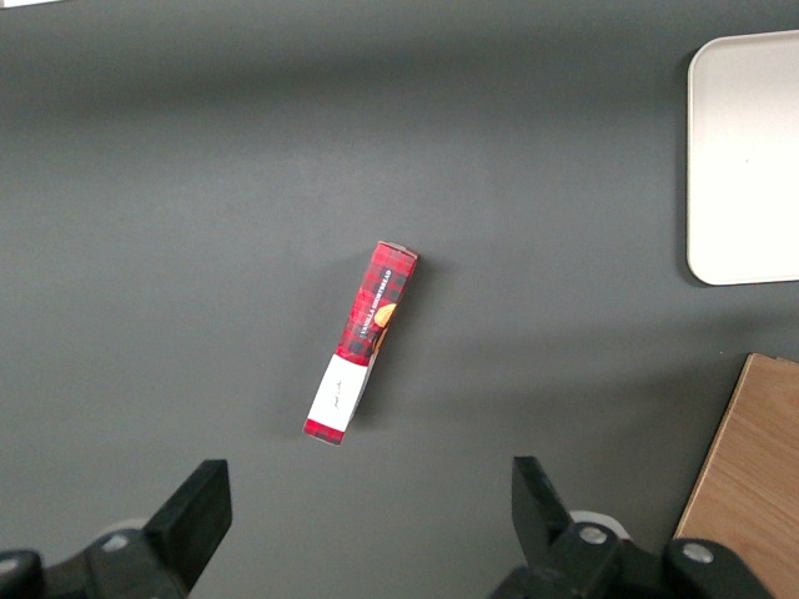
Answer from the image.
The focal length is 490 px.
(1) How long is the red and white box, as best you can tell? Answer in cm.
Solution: 22.2 cm
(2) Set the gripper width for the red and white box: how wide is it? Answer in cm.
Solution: 4.2 cm
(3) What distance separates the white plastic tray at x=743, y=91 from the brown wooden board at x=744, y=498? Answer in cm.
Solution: 42.3 cm
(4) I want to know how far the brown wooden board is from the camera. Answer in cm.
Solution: 49.0 cm
